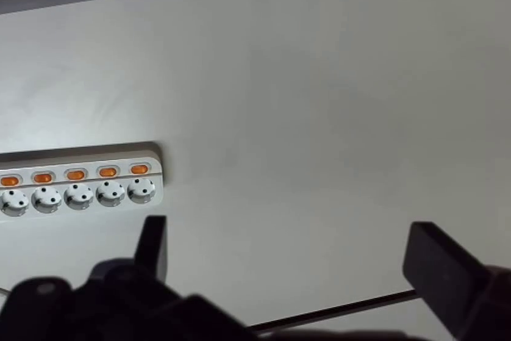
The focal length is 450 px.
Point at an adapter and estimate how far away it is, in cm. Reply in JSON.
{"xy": [38, 186], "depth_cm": 59.2}
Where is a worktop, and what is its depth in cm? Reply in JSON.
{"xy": [300, 134], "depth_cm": 66.6}
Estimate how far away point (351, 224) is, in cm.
75.2
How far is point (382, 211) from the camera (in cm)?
75.2
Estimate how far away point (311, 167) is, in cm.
69.4
